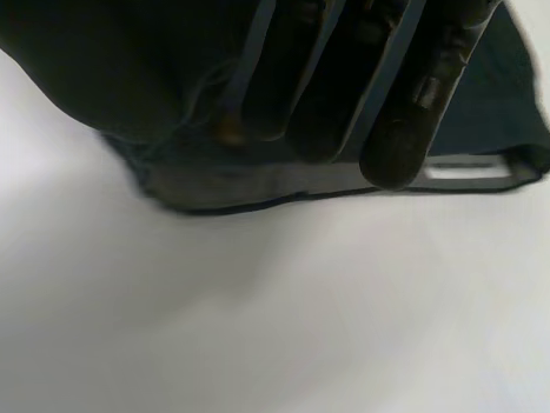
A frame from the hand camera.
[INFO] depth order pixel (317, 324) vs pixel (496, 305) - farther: pixel (496, 305)
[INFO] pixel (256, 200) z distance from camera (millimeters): 240
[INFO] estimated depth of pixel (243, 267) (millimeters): 230
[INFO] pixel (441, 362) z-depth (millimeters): 260
